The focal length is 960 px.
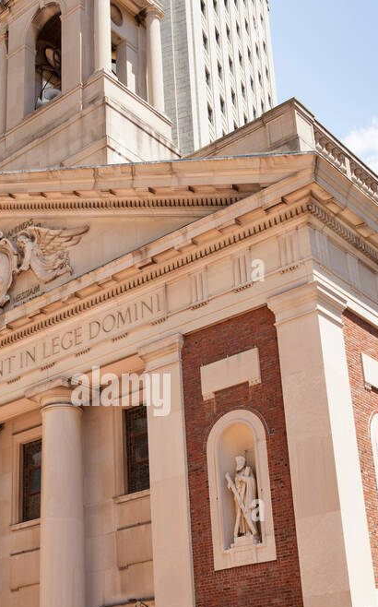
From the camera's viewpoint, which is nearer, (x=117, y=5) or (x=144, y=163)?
(x=144, y=163)

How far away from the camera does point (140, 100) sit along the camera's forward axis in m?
30.3

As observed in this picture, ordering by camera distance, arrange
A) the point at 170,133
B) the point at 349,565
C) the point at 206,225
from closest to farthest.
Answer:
the point at 349,565 < the point at 206,225 < the point at 170,133

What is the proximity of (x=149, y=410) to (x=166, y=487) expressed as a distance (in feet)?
6.59

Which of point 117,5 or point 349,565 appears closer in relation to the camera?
point 349,565

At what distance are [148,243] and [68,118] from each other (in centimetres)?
800

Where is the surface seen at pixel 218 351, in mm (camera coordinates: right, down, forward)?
(652, 1063, 20994)

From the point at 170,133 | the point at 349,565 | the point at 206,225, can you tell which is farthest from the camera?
the point at 170,133

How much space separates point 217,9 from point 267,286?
167ft

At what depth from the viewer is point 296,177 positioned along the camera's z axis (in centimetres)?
2033

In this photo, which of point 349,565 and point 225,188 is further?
point 225,188

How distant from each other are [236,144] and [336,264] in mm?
4343

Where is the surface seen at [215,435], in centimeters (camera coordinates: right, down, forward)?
(57, 280, 2021)

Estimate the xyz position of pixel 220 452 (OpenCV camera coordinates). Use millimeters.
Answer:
(682, 3139, 20078)

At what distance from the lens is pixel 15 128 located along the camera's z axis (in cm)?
3142

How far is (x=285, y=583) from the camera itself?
17.9 m

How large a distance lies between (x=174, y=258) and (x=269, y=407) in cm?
453

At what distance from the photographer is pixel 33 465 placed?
84.8 feet

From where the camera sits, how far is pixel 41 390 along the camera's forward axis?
78.5 feet

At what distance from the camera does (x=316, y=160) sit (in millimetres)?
20184

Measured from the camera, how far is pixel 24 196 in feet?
86.4

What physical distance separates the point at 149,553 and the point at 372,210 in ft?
30.5

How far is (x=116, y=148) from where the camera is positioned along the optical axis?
27.7 m
